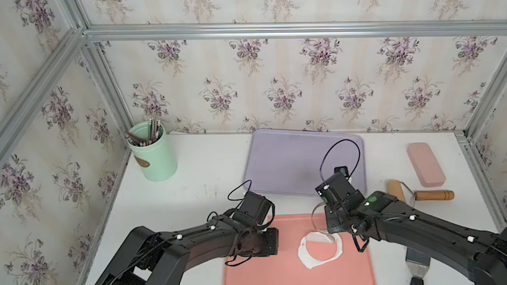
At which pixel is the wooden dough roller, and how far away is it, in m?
(419, 194), 1.039 m
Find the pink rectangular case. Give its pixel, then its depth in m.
(429, 171), 1.108 m
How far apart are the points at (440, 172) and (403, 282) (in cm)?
38.4
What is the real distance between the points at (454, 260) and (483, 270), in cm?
5.9
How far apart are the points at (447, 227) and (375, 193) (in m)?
0.16
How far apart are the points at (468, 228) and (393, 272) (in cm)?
42.4
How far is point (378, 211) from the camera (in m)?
0.62
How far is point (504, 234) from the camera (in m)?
0.49
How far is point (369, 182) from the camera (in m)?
1.10
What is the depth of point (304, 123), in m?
1.25
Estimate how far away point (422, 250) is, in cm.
56.5
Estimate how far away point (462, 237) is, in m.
0.51
